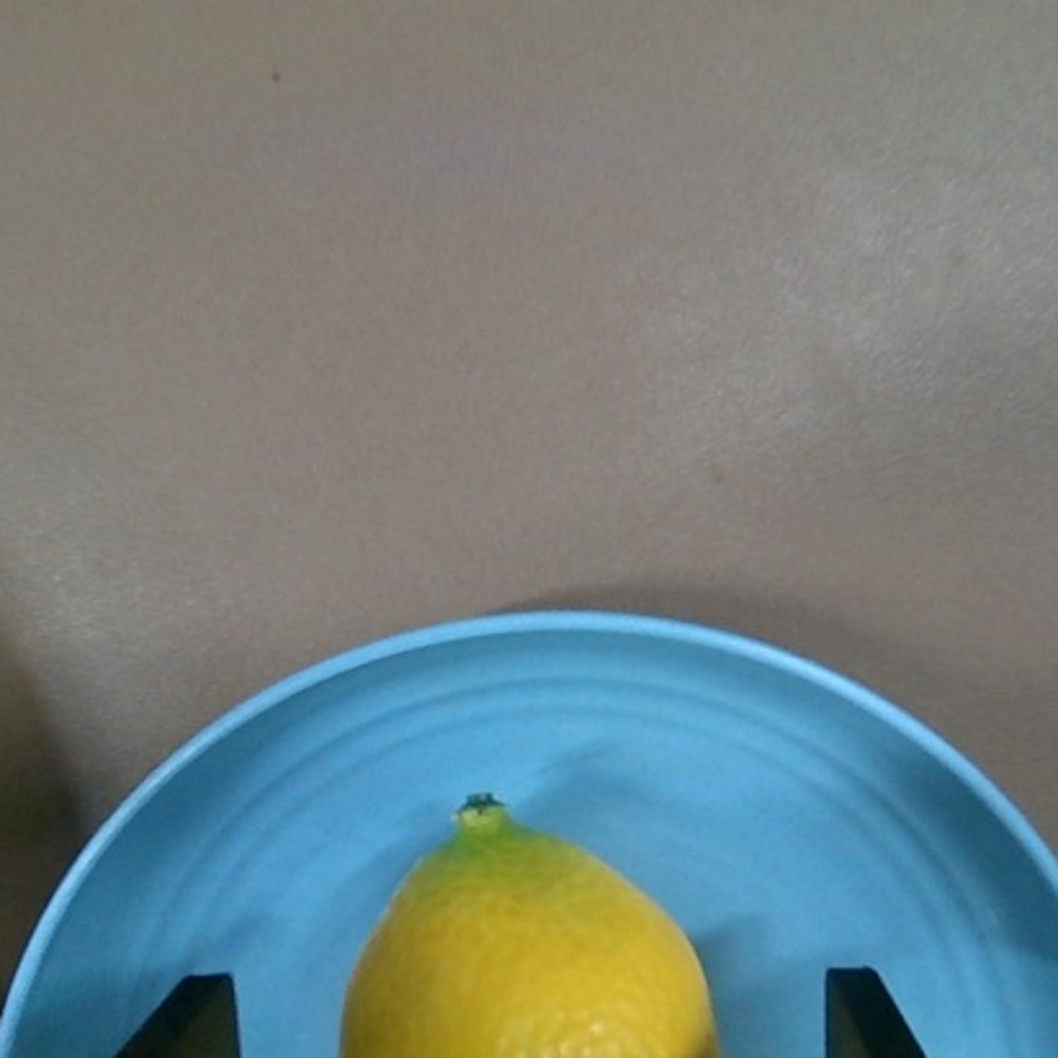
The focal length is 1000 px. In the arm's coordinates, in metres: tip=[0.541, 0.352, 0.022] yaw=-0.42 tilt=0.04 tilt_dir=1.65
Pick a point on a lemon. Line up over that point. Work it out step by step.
Lemon: pixel (529, 1054)
Spot straight below the gripper: (535, 984)
Gap right in the image ≈ 0.002 m
Gap up in the image ≈ 0.008 m, after correcting for the viewing angle (in raw pixels, the point is below the landing spot)
Image right, in the arm's axes = (cos(yaw), sin(yaw)) = (cos(-0.42), sin(-0.42)) = (0.913, -0.408)
Image up, in the arm's axes = (-sin(yaw), cos(yaw)) = (0.408, 0.913)
Move = gap right * image right + gap up * image up = 0.002 * (0.913, -0.408) + 0.008 * (0.408, 0.913) = (0.005, 0.006) m
Goal = tip + move = (0.541, 0.352) + (0.005, 0.006) = (0.546, 0.358) m
Distance to move = sqrt(0.005^2 + 0.006^2) = 0.008 m
Lined up to begin with (within 0.02 m)? 0.008 < 0.02, so yes
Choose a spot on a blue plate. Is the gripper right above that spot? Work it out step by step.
Blue plate: pixel (804, 825)
Spot straight below the gripper: (535, 984)
Gap right in the image ≈ 0.047 m
Gap up in the image ≈ 0.023 m
Image right, in the arm's axes = (cos(yaw), sin(yaw)) = (cos(-0.42), sin(-0.42)) = (0.913, -0.408)
Image up, in the arm's axes = (-sin(yaw), cos(yaw)) = (0.408, 0.913)
Move = gap right * image right + gap up * image up = 0.047 * (0.913, -0.408) + 0.023 * (0.408, 0.913) = (0.052, 0.002) m
Goal = tip + move = (0.541, 0.352) + (0.052, 0.002) = (0.593, 0.354) m
Distance to move = sqrt(0.052^2 + 0.002^2) = 0.052 m
Lined up (within 0.02 m)? 0.052 >= 0.02, so no
